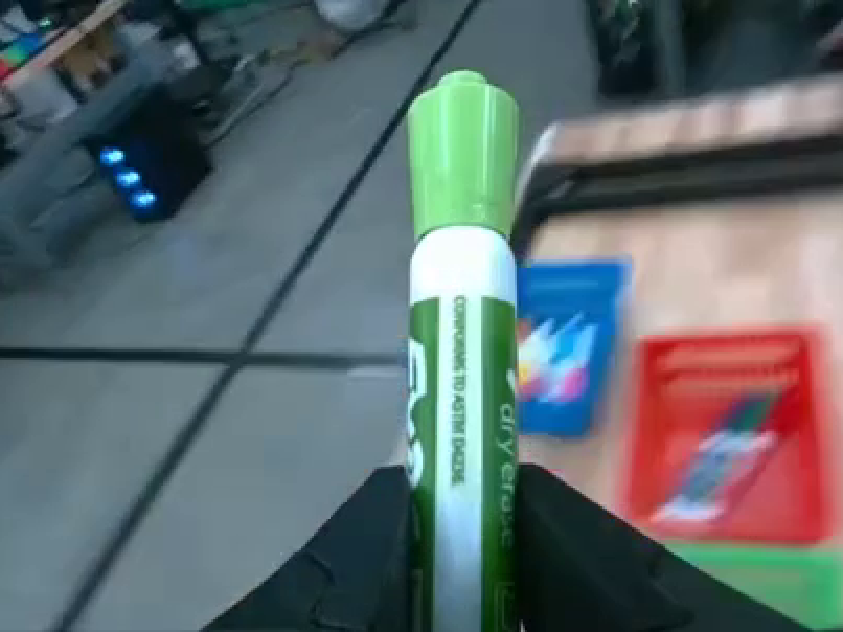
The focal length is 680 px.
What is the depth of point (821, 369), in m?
0.420
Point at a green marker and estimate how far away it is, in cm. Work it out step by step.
Pixel: (459, 421)
Edges: (408, 412), (514, 412)
Apparent size = 514 - 408 = 106 px
True size ≈ 1.5 cm
Distance from the camera = focal length × true size / apparent size = 680 × 1.5 / 106 = 9.6 cm
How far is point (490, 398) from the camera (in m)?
0.095
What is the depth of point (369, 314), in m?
2.233
